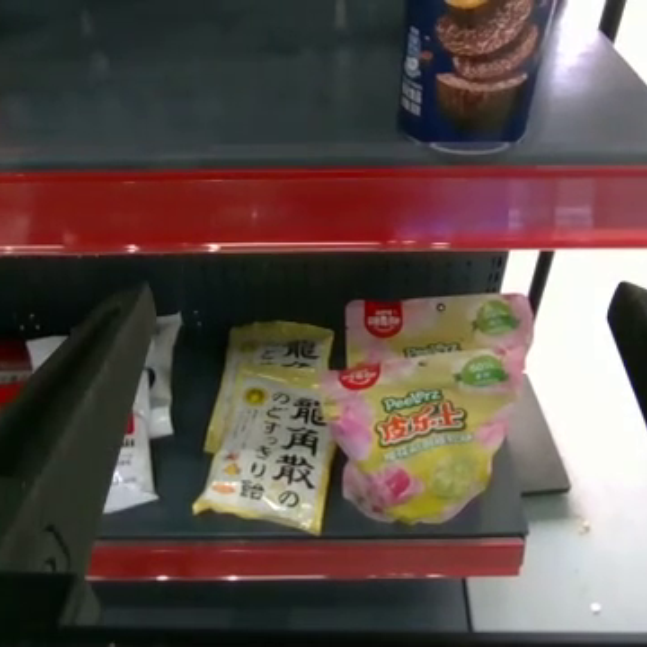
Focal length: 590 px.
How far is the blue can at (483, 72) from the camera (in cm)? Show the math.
True span ≈ 5.9 cm
Opposite edges: (403, 65), (536, 77)
Span in the image = √((536 − 403)² + (77 − 65)²) = 134 px
Distance from the camera = focal length × true span ÷ span in the image = 590 × 5.9 ÷ 134 = 26.0 cm
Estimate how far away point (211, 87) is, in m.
0.35
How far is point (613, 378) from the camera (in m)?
1.48
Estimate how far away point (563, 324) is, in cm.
164.3
